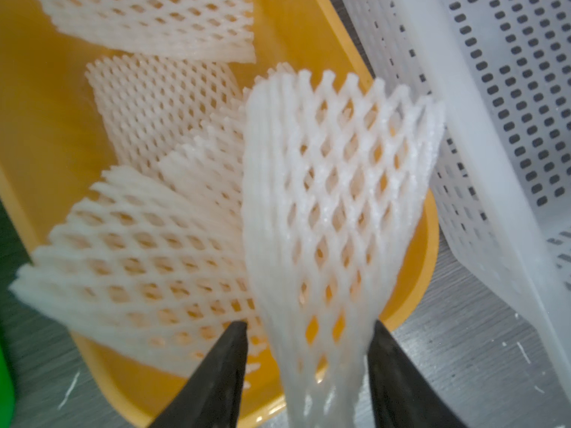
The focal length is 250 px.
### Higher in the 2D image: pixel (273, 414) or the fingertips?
the fingertips

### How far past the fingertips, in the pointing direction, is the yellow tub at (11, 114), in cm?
around 5.8 cm

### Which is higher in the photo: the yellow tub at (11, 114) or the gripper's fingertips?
the yellow tub at (11, 114)

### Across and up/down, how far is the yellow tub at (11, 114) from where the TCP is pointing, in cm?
left 13.5 cm, then up 6.6 cm

